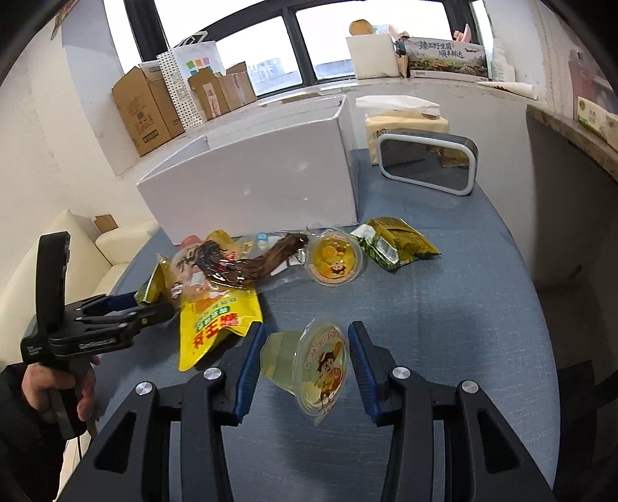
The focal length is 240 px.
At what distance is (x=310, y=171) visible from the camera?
213 millimetres

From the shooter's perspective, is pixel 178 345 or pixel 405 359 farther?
pixel 178 345

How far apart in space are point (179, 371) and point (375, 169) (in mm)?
370

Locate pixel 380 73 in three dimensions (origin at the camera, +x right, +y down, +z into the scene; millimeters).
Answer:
(264, -674, 588)

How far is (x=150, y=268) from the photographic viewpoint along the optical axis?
1.020 ft

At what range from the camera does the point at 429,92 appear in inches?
13.80

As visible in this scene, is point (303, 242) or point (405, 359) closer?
point (405, 359)

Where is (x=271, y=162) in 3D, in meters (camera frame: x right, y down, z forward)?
(-0.032, -0.101, 0.212)

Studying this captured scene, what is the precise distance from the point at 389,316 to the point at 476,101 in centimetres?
53.4

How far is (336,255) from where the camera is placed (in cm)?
19.1

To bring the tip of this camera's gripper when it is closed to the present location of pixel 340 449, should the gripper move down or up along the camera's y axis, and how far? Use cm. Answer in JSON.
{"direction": "down", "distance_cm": 7.3}

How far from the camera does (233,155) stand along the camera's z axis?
0.693 feet

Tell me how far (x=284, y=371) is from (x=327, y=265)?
110 millimetres

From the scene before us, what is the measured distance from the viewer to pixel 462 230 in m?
0.206

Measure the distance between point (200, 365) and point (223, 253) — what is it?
4.33 inches

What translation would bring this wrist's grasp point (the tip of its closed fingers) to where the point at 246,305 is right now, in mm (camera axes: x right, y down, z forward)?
(-49, -5, 61)

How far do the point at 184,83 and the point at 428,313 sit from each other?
1.040 m

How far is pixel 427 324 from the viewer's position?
0.154 meters

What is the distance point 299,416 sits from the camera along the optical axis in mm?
133

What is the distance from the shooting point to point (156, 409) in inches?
2.24

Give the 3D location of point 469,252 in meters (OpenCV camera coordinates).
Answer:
(0.155, -0.014, 0.185)

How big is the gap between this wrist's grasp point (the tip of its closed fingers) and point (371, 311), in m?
0.068

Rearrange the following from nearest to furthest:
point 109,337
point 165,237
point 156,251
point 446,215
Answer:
point 109,337
point 446,215
point 156,251
point 165,237

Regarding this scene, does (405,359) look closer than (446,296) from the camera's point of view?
Yes

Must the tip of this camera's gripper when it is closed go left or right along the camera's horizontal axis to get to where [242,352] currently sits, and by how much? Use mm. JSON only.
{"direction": "left", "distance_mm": 26}

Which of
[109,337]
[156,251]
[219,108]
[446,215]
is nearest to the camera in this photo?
[109,337]

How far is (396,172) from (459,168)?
3.63 inches
